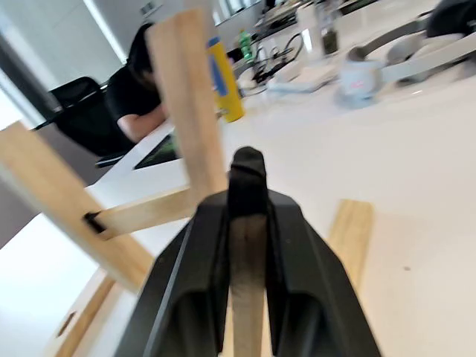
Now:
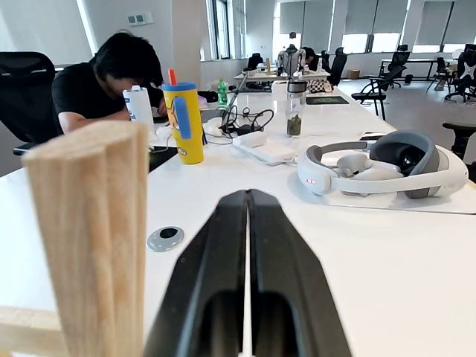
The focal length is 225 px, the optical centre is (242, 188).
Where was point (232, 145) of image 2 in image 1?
[268, 89]
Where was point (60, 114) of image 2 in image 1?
[119, 121]
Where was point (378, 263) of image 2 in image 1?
[447, 135]
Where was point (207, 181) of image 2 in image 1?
[254, 127]
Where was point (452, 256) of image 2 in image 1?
out of view
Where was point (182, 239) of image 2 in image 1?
hidden
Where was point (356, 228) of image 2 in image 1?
[419, 112]
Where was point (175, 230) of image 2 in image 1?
hidden
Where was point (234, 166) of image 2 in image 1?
[275, 106]
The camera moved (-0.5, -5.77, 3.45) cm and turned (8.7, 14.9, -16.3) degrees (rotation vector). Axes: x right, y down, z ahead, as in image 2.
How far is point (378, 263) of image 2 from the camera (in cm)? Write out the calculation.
Same point in image 1: (447, 135)
Lens distortion: small
Without the rotation = (447, 135) rotated by (-8.7, -14.9, 16.3) degrees = (359, 217)
Parallax in y = 217 − 263 = -46 px
Pixels from centre = 217 − 188 = 29 px
Depth = (focal length × move down − pixels from centre × move ahead) / parallax = (225 × (-5.77) − 29 × 3.45) / (-46) = (-1298.25 − 100.05) / (-46) = -1398.3 / (-46) = 30.4 cm
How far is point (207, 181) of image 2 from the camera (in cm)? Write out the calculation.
Same point in image 1: (254, 127)
Lens distortion: small
Without the rotation = (254, 127) rotated by (-8.7, -14.9, 16.3) degrees = (208, 159)
Parallax in y = 159 − 181 = -22 px
Pixels from centre = 159 − 188 = -29 px
Depth = (focal length × move down − pixels from centre × move ahead) / parallax = (225 × (-5.77) − (-29) × 3.45) / (-22) = (-1298.25 − (-100.05)) / (-22) = -1198.2 / (-22) = 54.5 cm
